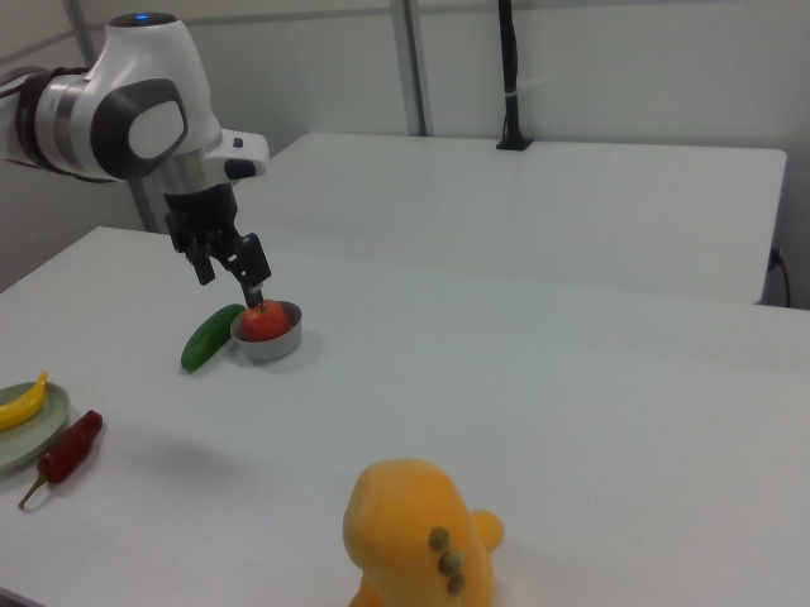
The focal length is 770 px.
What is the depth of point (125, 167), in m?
0.726
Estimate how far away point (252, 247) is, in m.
0.886
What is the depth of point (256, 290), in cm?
93.1
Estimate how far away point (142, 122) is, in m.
0.718
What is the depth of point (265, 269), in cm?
90.8
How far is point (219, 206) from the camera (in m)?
0.870
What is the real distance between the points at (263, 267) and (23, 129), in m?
0.290
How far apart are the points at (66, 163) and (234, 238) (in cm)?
20.6
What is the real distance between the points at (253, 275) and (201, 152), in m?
0.155
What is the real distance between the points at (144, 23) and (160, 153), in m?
0.126
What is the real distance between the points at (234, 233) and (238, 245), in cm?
3.1
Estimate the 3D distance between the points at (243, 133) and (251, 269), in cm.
15.6
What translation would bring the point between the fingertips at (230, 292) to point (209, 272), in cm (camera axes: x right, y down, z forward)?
-3.2, -2.7, 1.9
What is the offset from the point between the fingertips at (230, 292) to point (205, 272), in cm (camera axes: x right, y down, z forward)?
-3.6, -2.6, 1.4
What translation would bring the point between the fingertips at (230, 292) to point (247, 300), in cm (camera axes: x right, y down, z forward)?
2.9, 1.0, -4.0
